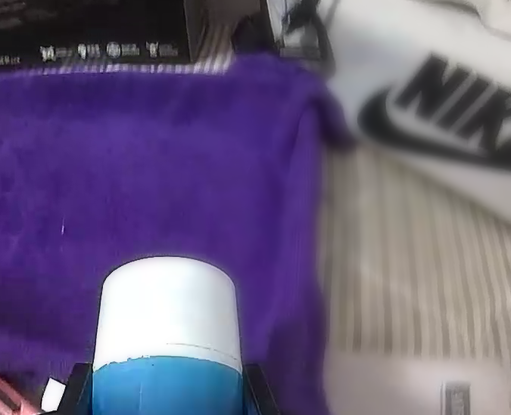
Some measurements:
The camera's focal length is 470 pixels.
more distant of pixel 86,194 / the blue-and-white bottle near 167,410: pixel 86,194
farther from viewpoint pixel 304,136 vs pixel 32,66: pixel 32,66
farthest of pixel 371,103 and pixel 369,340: pixel 371,103
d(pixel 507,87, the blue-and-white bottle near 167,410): 8.7 inches
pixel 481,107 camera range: 8.8 inches
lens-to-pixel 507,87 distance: 8.3 inches
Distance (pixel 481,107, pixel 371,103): 2.7 inches
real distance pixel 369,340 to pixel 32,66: 14.4 inches
